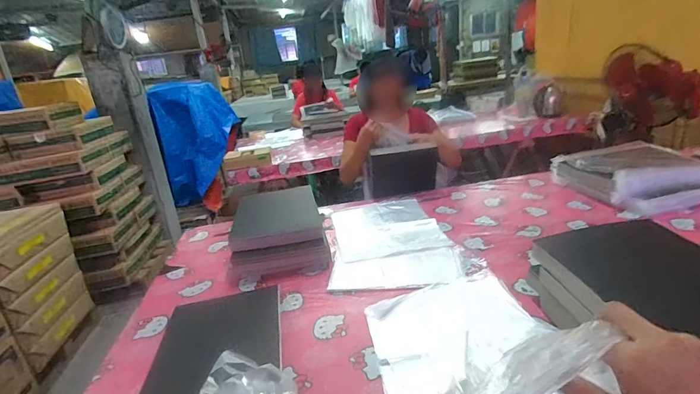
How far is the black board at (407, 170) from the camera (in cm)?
150.4
